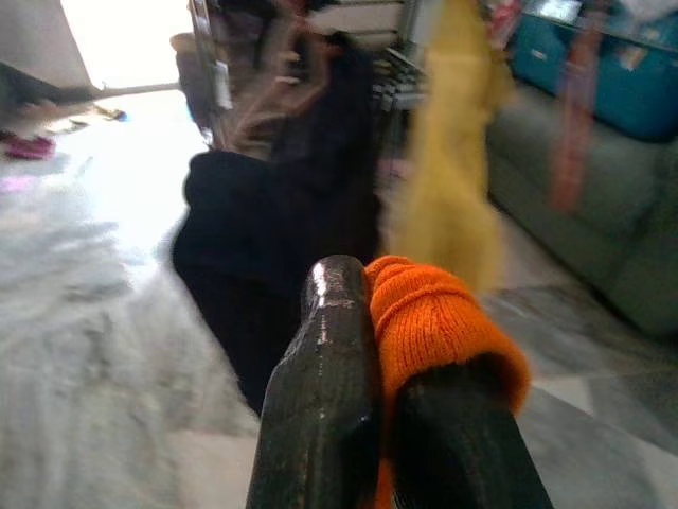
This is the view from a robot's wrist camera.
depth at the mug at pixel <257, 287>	not in the image
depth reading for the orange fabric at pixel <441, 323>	2.4 inches
